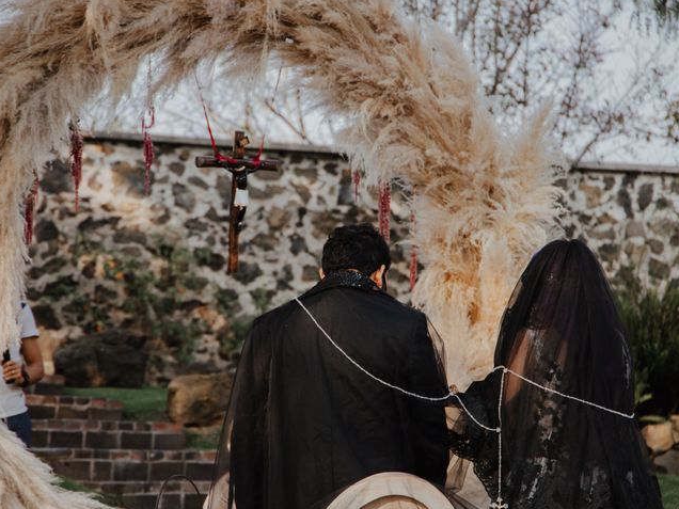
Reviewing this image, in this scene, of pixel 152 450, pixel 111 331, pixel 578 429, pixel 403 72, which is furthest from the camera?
pixel 111 331

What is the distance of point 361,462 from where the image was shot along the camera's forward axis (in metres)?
3.37

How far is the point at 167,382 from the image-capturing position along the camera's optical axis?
9.20 m

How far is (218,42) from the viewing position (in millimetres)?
4617

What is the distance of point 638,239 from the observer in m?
9.59

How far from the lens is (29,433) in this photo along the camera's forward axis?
15.9ft

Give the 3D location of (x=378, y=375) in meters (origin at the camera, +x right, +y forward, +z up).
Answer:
(0.13, 3.43, -0.41)

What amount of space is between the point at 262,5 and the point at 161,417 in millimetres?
4299

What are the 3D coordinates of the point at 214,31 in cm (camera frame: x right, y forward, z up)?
(-57, 459, 101)

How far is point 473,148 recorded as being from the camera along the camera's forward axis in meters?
4.63

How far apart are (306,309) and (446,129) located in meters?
1.47

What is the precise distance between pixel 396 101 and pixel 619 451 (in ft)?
6.64

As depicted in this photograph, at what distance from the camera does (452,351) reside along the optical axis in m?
4.57

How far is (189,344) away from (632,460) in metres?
6.35

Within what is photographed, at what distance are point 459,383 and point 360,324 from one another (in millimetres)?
1098

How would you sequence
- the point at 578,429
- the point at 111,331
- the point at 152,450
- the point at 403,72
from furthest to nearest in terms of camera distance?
the point at 111,331
the point at 152,450
the point at 403,72
the point at 578,429

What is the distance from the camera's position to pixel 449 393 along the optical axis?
3.54 meters

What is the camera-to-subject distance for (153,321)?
9180 mm

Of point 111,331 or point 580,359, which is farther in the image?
point 111,331

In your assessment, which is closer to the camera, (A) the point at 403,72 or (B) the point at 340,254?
(B) the point at 340,254

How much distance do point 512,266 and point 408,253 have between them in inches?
195

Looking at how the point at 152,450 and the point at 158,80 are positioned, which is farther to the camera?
the point at 152,450

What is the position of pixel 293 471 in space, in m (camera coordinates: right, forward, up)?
(-0.16, 3.48, -0.74)
